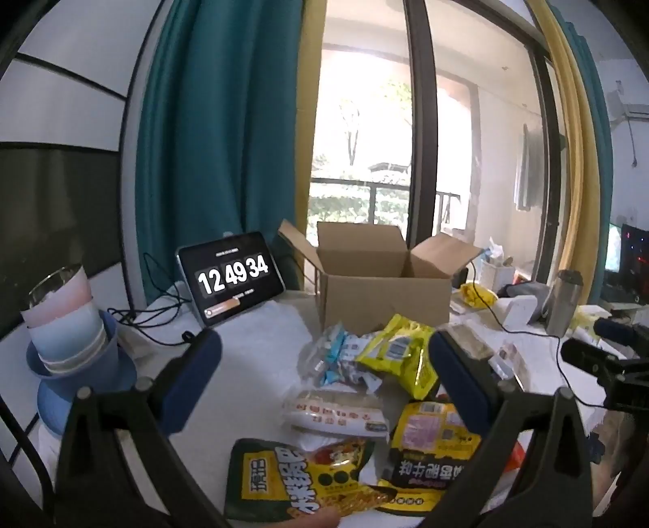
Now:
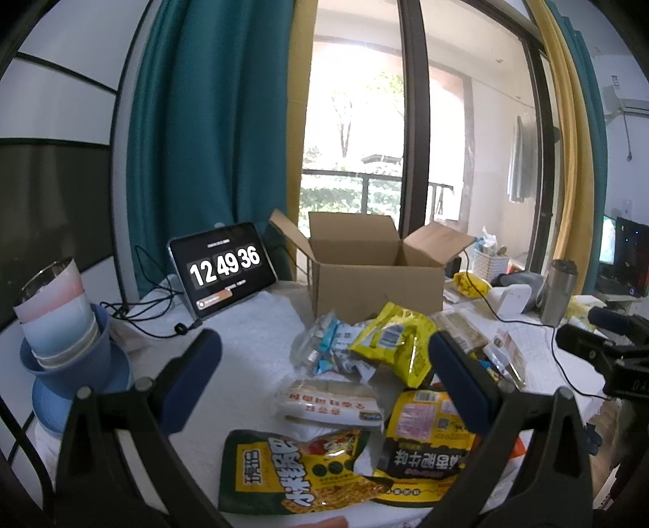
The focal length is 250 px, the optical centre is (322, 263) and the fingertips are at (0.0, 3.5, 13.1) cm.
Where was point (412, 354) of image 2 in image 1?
[418, 366]
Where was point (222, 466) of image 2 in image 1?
[228, 475]
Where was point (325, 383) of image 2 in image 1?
[332, 393]
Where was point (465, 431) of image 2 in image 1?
[468, 442]
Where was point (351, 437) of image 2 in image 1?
[356, 447]
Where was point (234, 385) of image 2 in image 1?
[240, 395]
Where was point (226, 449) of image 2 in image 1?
[232, 458]
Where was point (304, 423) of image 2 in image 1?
[310, 433]
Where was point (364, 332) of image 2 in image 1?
[371, 344]
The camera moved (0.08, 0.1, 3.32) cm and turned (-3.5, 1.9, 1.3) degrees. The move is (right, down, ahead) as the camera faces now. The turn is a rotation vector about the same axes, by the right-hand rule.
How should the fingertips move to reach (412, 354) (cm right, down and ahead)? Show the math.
Same point in image 1: (418, 366)
Lens distortion: too large to triangulate
Depth ≈ 28.8 cm
Right of the camera ≈ 11.4 cm
Down from the camera ≈ 11.6 cm
From the fingertips = (right, down, depth) − fingertips = (11.4, 11.6, 28.8) − (0.0, 3.5, 13.1) = (11.4, 8.1, 15.7) cm
If I closed now, would that point be between the fingertips? no
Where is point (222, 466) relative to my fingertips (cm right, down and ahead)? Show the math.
Same point in image 1: (228, 475)
Lens distortion: too large to triangulate
Depth ≈ 17.3 cm
Right of the camera ≈ -10.2 cm
Down from the camera ≈ 20.5 cm
From the fingertips = (right, down, depth) − fingertips = (-10.2, 20.5, 17.3) − (0.0, 3.5, 13.1) = (-10.2, 17.0, 4.2) cm
If I closed now, would that point be between the fingertips? no
